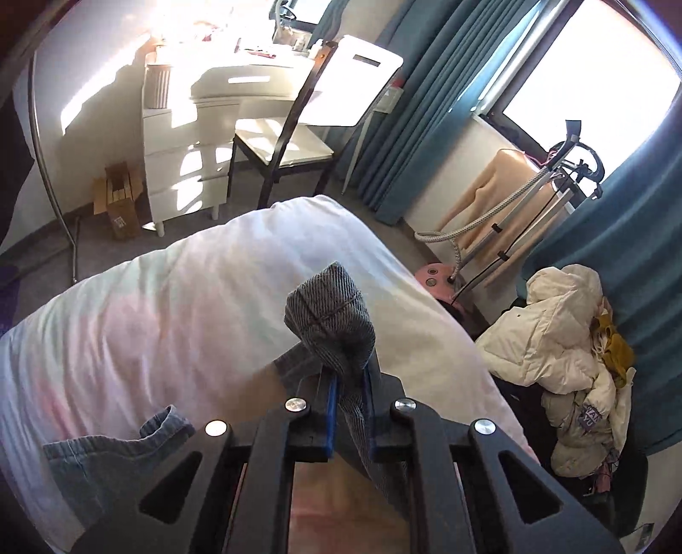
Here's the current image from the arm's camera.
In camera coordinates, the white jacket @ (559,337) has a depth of 0.614 m.
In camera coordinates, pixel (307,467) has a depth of 0.206 m.
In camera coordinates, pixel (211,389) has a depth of 0.199 m.
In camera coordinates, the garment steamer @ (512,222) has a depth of 0.945 m.
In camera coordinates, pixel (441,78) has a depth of 0.887 m.
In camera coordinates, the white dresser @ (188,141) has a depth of 0.643 m.
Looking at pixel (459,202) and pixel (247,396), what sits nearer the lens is pixel (247,396).
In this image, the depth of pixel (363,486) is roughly 0.204 m.
